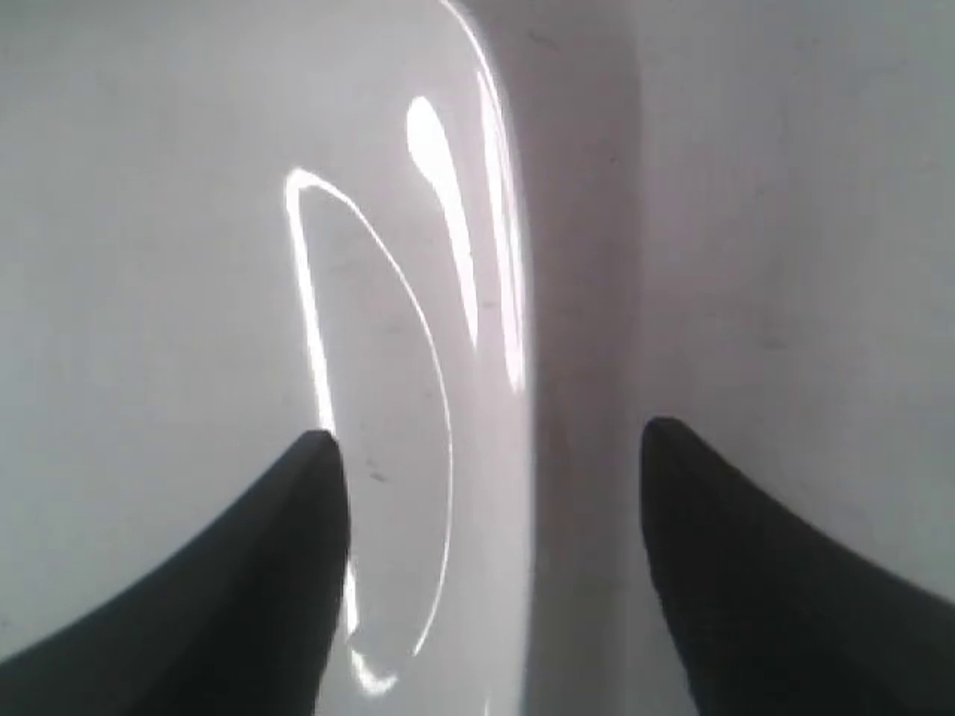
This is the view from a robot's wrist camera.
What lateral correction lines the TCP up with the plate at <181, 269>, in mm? Something like 79 millimeters to the left.
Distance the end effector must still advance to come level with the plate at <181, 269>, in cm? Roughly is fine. 9 centimeters more.
